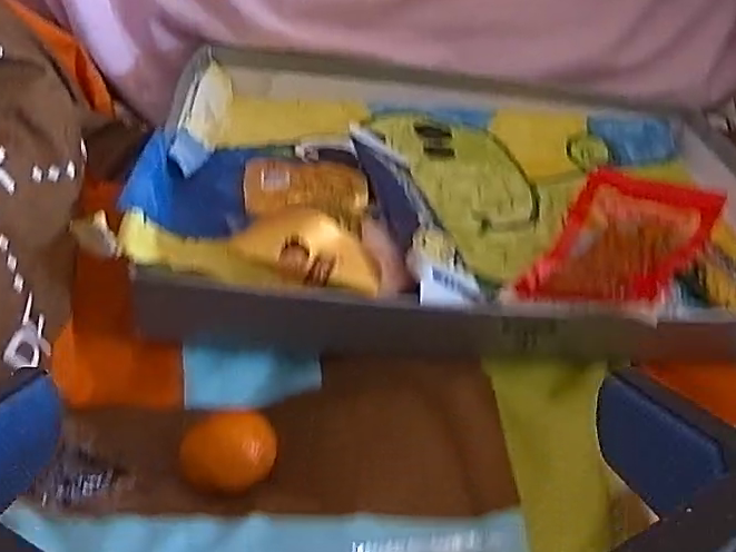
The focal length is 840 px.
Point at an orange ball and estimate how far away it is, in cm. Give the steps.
Position in the image: (228, 450)
Endpoints: (178, 452), (277, 452)
Apparent span = 277 - 178 = 99 px
True span ≈ 3.7 cm
Depth = focal length × true span / apparent span = 840 × 3.7 / 99 = 31.4 cm
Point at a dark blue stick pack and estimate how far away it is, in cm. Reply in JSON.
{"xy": [399, 205], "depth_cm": 41.1}
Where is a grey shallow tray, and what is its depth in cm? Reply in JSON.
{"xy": [477, 316], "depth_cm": 33.6}
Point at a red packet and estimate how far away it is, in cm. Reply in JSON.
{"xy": [627, 244], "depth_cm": 40.2}
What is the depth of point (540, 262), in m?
0.392
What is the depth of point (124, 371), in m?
0.344
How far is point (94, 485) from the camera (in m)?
0.279
